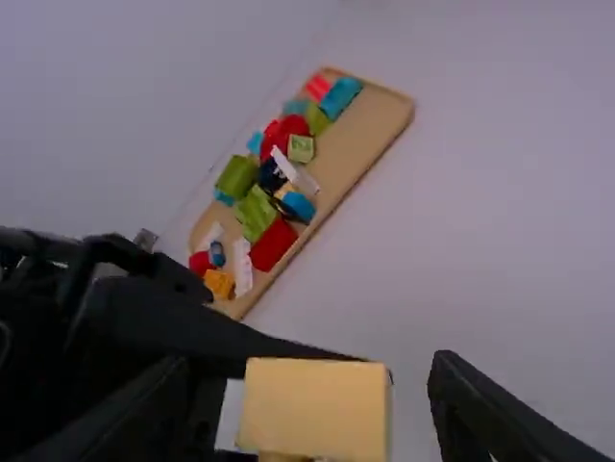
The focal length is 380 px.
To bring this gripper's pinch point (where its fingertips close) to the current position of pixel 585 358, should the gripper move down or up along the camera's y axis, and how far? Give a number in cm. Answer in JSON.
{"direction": "down", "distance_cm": 4.0}

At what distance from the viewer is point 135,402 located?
6.8 cm

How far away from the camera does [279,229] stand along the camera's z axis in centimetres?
46.6

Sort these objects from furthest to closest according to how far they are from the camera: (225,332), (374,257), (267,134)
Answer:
(267,134)
(374,257)
(225,332)

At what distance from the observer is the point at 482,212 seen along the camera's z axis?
316 millimetres

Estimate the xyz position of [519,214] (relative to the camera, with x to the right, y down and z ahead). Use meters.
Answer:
(0.166, -0.017, 0.295)

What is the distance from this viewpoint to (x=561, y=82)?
1.050 feet

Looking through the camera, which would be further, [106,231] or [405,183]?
[106,231]

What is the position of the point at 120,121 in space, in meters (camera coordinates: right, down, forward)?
(-0.336, -0.203, 0.668)

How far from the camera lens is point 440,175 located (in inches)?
14.34

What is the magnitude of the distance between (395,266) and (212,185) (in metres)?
0.48

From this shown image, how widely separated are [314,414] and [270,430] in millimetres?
10

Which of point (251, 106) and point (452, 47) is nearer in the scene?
point (452, 47)

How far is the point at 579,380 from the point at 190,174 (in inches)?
27.90

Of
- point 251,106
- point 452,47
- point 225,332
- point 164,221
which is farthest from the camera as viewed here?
point 164,221

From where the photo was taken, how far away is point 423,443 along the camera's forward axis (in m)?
0.27

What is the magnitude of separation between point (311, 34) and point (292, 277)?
1.675ft

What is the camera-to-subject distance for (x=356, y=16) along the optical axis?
2.089ft

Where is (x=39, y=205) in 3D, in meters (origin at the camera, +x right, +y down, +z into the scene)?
(-0.494, -0.055, 0.686)

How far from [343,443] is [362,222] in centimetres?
34.0

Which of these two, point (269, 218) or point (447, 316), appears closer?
point (447, 316)

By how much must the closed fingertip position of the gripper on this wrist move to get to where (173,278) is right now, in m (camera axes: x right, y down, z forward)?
(-0.059, -0.016, 0.067)

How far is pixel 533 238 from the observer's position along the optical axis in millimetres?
279

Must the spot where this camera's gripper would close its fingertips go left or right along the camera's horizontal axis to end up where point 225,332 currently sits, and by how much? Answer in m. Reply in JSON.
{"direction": "left", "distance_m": 0.023}

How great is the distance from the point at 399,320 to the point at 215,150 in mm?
567

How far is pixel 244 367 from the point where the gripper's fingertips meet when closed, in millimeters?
18

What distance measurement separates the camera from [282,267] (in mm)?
460
